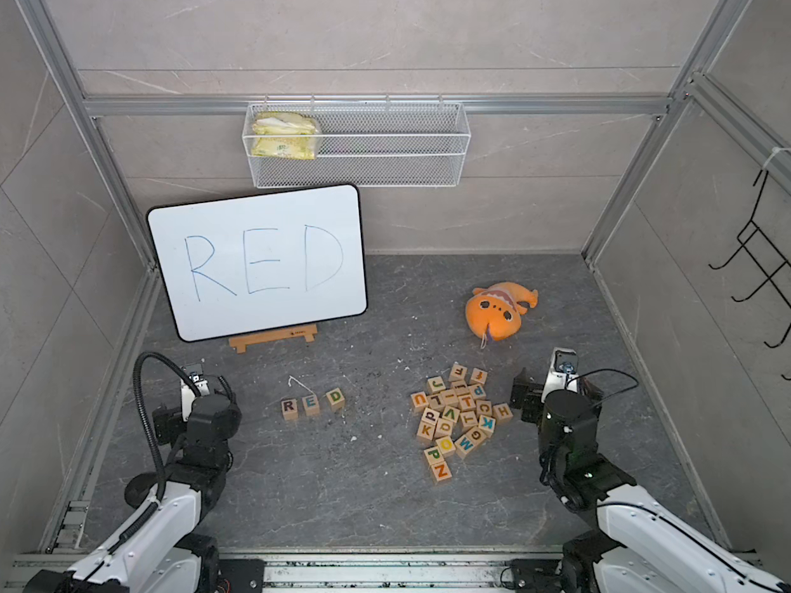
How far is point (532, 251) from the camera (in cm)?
127.7
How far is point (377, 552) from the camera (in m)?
0.803
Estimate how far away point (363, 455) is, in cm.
89.3
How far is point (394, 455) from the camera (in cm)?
89.2
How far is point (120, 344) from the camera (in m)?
1.117
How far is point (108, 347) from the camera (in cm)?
109.4
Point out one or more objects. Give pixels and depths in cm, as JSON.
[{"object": "whiteboard with RED text", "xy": [230, 266], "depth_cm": 94.6}, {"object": "orange plush toy", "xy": [495, 312], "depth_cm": 100.9}, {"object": "wooden block letter K", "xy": [425, 433], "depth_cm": 89.0}, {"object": "white wire mesh basket", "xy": [429, 151], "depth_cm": 90.1}]
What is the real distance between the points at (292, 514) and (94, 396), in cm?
52.8
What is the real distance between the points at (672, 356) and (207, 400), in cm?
94.8
